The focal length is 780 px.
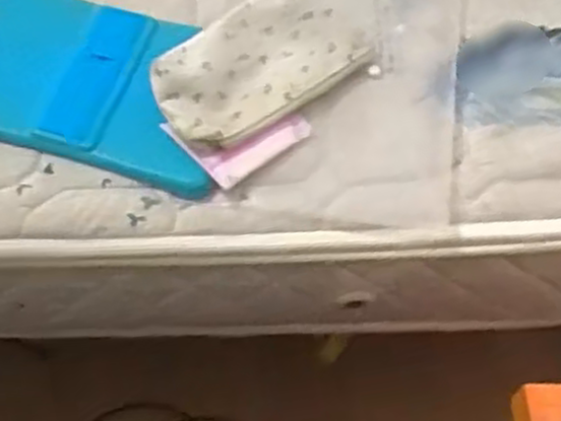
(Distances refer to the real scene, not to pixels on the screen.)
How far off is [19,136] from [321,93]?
269 millimetres

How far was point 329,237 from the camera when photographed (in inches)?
25.58

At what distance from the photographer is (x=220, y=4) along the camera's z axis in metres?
0.78

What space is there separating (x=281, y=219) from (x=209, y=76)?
139 mm

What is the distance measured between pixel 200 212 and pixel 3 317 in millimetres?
239

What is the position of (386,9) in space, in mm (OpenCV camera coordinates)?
(106, -200, 781)

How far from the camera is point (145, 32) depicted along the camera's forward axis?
73.2cm

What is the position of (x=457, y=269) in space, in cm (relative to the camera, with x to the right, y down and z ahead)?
(15.3, 5.1, 67.5)

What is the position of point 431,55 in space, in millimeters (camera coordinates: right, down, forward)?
(140, -144, 729)

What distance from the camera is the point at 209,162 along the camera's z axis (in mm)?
652

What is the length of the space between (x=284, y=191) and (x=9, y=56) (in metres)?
0.29

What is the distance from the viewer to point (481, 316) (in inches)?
30.61

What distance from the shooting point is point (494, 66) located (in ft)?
2.40

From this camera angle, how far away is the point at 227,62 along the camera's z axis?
689 millimetres

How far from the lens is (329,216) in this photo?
2.161 feet

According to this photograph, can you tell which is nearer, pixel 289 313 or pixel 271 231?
pixel 271 231

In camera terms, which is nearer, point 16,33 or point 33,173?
point 33,173

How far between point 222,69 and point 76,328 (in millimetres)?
300

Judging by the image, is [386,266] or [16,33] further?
[16,33]

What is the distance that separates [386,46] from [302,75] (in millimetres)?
87

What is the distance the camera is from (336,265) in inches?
26.02
